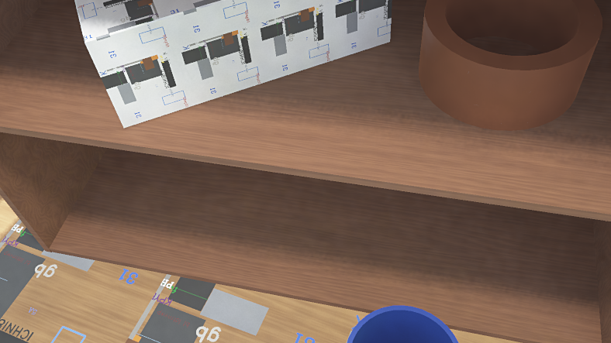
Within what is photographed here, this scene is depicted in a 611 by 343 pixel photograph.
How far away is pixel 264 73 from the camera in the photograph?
388 millimetres

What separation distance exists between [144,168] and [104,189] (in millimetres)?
43

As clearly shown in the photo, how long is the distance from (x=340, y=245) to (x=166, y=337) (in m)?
0.16

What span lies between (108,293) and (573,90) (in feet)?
1.28

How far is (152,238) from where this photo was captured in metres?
0.53

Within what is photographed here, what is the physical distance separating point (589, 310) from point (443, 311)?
4.33 inches

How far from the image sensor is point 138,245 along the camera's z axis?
0.52 meters

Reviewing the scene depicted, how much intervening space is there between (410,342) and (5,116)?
1.007 ft

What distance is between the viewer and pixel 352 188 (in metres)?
0.55

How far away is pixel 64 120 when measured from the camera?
0.39 meters

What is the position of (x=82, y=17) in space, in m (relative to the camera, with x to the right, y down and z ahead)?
(-0.128, -0.089, 0.335)

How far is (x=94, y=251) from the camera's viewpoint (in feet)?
1.72

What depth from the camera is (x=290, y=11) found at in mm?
359

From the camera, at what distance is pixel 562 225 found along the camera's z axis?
0.51m

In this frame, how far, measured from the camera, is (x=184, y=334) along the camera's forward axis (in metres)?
0.47

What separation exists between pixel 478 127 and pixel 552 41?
0.269 feet

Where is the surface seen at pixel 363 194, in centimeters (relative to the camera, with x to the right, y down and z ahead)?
(5.3, 2.1, 54.1)

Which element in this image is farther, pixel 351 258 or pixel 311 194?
pixel 311 194

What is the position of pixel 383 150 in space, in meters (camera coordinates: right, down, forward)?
(0.046, -0.012, 0.351)
